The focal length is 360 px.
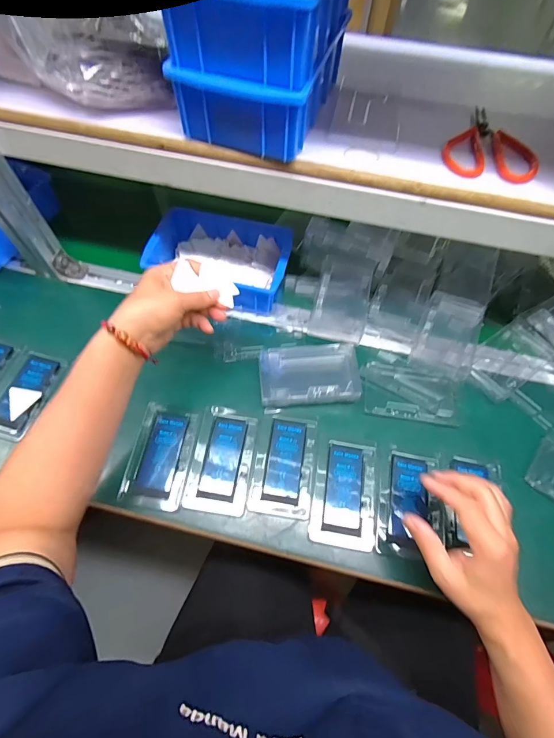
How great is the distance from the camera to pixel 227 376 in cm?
52.4

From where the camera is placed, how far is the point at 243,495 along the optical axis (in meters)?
0.428

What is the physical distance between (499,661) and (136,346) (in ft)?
1.427

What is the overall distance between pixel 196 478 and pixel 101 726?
0.266 m

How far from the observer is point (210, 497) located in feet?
1.404

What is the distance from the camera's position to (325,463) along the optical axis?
0.450 meters

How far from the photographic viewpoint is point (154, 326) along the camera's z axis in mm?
360

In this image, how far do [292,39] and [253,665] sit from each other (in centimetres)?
47.2

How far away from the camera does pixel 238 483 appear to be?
0.435 m

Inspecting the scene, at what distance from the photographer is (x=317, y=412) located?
0.479 m

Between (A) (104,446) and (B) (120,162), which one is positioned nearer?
(A) (104,446)

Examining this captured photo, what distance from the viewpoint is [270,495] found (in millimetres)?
429

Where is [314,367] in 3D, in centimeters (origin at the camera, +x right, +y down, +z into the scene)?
(5.1, -0.1, 49.6)

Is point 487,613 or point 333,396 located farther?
point 333,396

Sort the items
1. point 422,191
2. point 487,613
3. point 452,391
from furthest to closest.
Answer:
point 452,391 > point 422,191 > point 487,613

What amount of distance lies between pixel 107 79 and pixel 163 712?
514 mm

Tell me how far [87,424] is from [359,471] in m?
0.309

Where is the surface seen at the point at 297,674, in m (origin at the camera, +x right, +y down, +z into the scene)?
(0.015, 0.227, 0.267)

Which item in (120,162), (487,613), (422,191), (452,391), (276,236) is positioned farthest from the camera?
(276,236)

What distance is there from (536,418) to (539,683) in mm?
304

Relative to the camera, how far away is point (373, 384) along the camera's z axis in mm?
507

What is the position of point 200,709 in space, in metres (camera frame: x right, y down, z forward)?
(-0.045, 0.202, 0.213)

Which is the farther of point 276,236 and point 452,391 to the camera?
point 276,236
